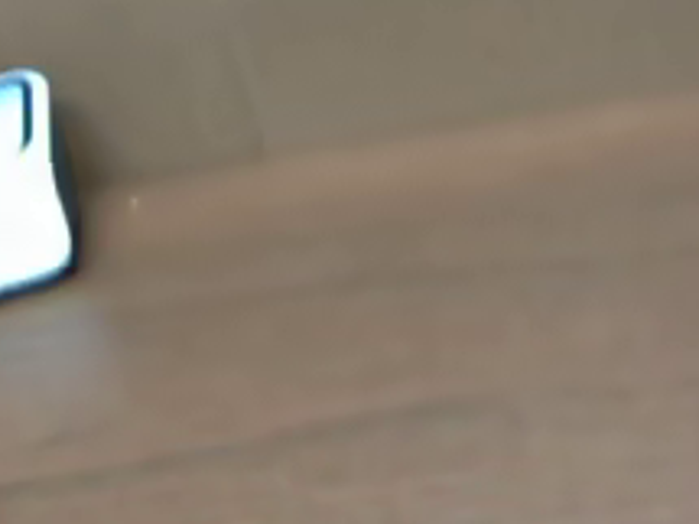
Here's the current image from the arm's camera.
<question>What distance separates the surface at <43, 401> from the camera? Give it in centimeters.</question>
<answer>Around 46.9 centimetres.</answer>
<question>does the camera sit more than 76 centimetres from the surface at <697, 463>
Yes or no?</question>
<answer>no</answer>
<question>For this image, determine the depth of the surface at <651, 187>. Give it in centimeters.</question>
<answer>It's roughly 51.8 centimetres from the lens.</answer>
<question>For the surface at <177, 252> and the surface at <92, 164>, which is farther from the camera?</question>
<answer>The surface at <92, 164>.</answer>
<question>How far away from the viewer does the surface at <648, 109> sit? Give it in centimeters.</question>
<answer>It's roughly 59.5 centimetres from the lens.</answer>
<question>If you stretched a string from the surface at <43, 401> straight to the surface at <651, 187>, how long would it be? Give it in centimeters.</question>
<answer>It's about 30.3 centimetres.</answer>
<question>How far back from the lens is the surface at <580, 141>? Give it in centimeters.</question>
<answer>That's 57.8 centimetres.</answer>
